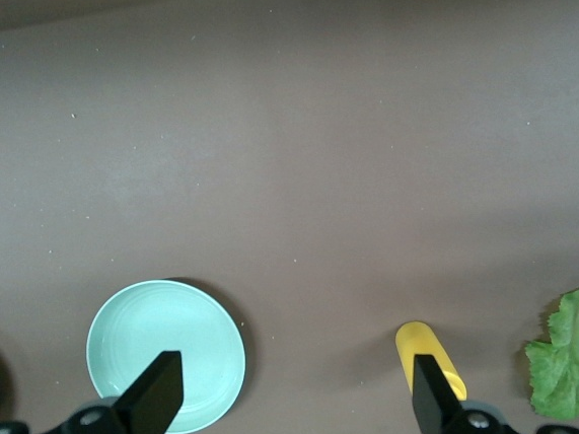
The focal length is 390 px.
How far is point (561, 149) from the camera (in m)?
0.453
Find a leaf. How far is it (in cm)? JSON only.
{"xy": [575, 372], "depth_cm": 47.0}
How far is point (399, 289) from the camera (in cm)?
48.0
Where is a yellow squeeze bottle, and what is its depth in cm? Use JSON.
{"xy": [416, 339], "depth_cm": 43.3}
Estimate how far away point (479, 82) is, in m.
0.451
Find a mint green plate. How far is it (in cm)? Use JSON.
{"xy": [154, 316], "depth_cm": 49.0}
